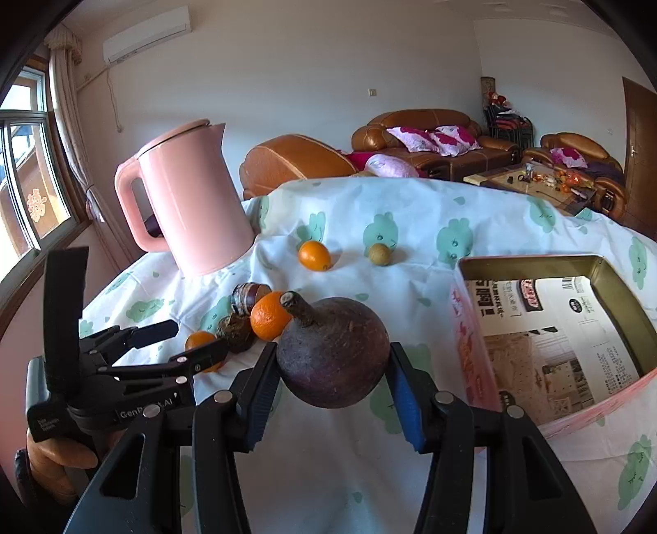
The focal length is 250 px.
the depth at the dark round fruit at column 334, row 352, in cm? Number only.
9.0
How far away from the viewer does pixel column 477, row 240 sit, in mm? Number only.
246
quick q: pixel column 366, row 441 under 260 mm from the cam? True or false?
true
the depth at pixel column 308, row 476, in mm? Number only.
122
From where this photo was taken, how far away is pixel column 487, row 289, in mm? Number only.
204
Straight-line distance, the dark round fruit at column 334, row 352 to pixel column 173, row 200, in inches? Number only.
12.3
